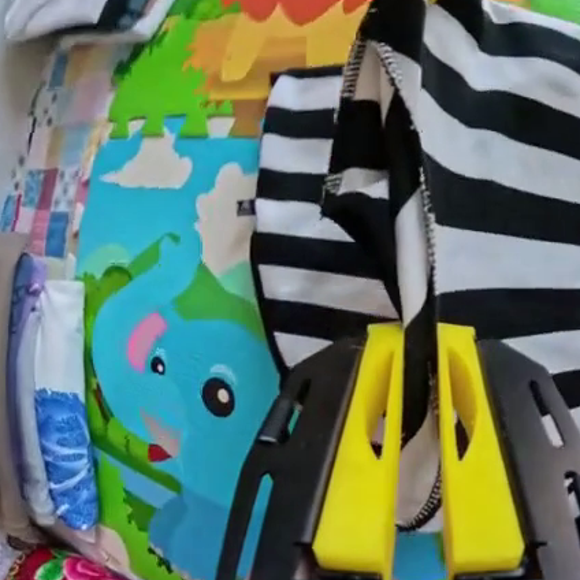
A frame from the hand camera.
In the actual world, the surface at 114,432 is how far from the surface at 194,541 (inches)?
8.1
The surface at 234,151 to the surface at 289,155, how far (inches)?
3.9
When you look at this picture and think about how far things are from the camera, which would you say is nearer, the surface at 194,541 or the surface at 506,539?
surface at 506,539
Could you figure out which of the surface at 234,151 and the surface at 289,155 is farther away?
surface at 234,151
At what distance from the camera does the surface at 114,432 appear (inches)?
22.8
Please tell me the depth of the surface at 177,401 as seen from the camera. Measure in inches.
20.2
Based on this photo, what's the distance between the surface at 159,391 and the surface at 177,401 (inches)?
1.4
